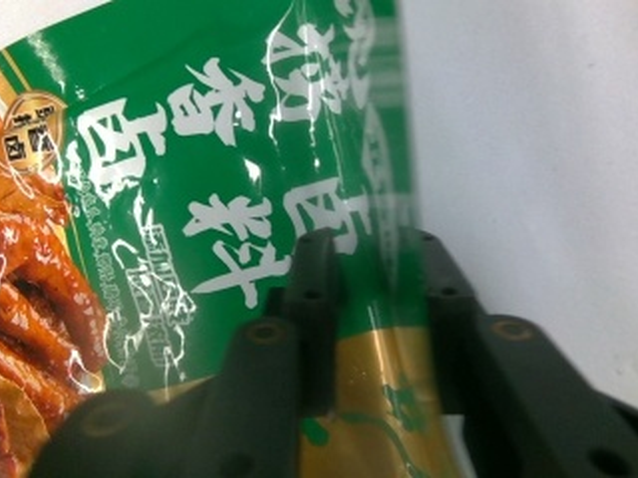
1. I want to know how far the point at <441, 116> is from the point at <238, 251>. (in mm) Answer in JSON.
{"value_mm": 63}
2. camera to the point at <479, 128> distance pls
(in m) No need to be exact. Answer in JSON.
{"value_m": 0.11}
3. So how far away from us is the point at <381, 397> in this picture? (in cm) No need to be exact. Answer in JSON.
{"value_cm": 9}
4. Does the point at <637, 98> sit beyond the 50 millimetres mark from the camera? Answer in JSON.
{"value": true}
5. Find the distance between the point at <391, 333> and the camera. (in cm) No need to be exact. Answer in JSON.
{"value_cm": 9}
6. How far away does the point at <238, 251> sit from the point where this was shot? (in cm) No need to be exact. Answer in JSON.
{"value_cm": 11}
